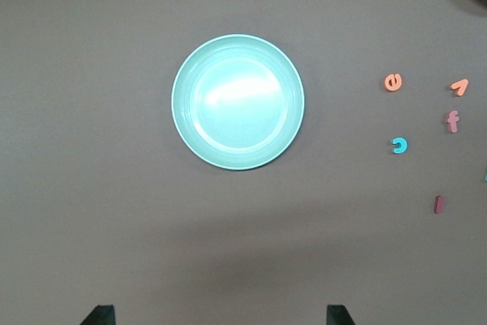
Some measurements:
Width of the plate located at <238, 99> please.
about 19.7 cm
